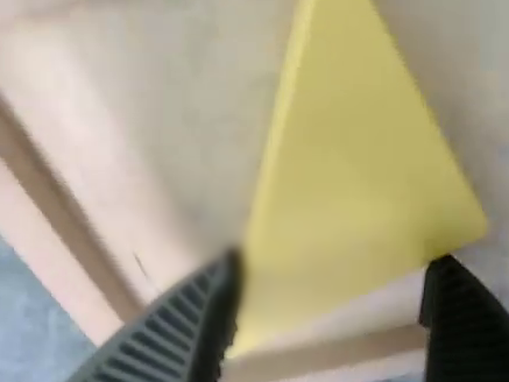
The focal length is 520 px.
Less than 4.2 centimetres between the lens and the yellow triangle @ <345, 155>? No
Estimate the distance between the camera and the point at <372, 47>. Approximately 8.5 centimetres
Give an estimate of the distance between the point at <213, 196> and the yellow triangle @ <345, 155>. Approximately 2.9 centimetres
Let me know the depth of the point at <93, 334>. Approximately 12.4 centimetres
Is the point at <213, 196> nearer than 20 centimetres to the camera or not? Yes
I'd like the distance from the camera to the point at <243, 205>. Approximately 11.1 centimetres
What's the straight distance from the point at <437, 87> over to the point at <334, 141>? Approximately 2.1 centimetres
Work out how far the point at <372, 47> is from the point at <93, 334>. Approximately 8.9 centimetres
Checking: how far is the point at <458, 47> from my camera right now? Approximately 8.9 centimetres
